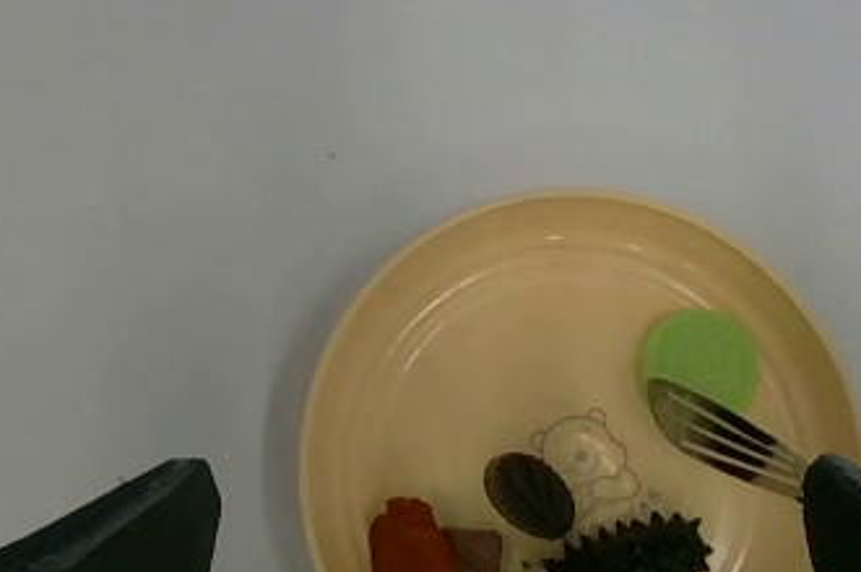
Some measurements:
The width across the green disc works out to 4.3 centimetres.
